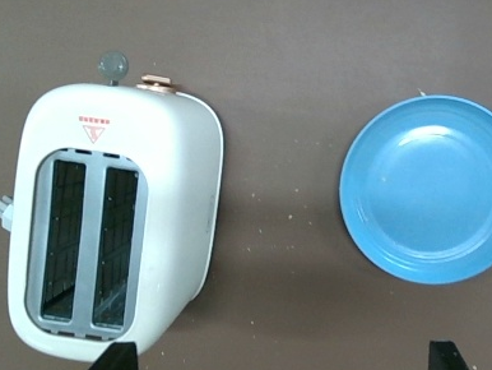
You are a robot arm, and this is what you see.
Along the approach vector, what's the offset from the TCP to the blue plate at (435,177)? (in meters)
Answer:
0.371 meters.
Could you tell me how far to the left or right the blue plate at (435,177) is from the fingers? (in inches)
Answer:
From here, 5.4 inches to the right.
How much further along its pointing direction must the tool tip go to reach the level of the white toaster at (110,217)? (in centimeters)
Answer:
Roughly 23.4 centimeters ahead of the tips.
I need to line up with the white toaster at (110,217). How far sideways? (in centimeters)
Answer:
My estimate is 15.7 centimeters to the left.
